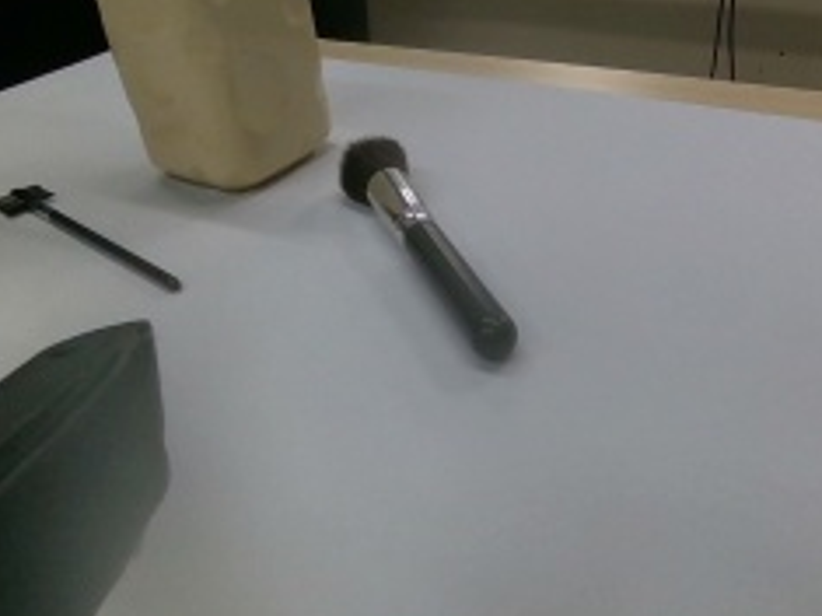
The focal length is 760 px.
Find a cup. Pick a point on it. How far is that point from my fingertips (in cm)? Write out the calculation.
Where the fingertips would meet: at (517, 340), depth ≈ 11.2 cm
Cup: at (215, 50), depth ≈ 34.7 cm
Ahead = object depth - fingertip depth = 34.7 - 11.2 = 23.5 cm
Right of the fingertips ≈ -11.9 cm
Down from the fingertips ≈ -11.9 cm
Straight-line distance = √(ahead² + right² + down²) = √(23.5² + (-11.9)² + (-11.9)²) = 28.9 cm
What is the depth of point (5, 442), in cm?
6.3
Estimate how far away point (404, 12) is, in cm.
176.4
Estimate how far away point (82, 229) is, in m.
0.369
